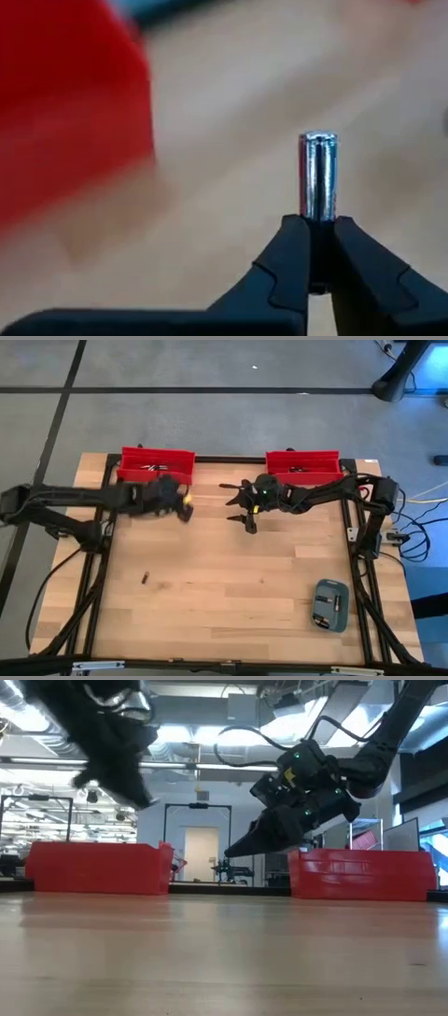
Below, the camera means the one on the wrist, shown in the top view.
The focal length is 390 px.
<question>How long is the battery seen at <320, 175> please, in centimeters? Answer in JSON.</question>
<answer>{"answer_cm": 2.2}</answer>
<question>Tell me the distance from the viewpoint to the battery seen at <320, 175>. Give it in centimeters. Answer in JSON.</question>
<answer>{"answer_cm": 9.7}</answer>
